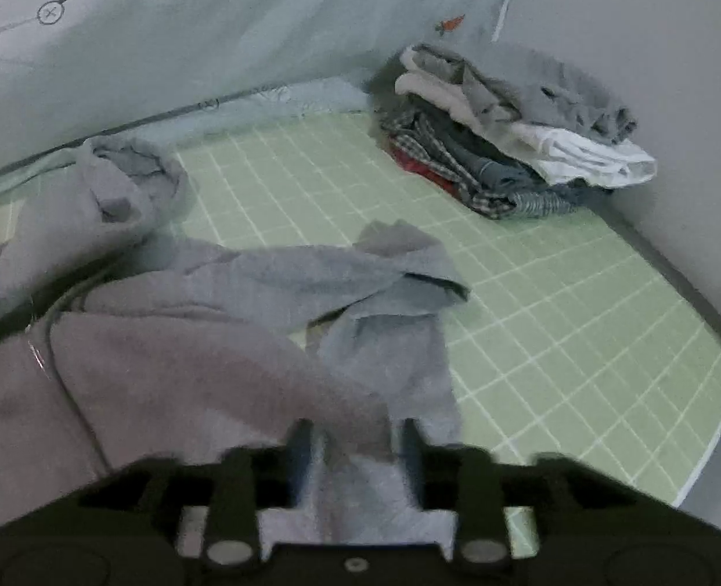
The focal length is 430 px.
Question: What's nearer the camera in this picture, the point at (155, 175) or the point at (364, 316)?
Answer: the point at (364, 316)

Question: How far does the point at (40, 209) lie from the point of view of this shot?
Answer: about 29.4 centimetres

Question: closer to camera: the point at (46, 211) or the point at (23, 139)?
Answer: the point at (46, 211)

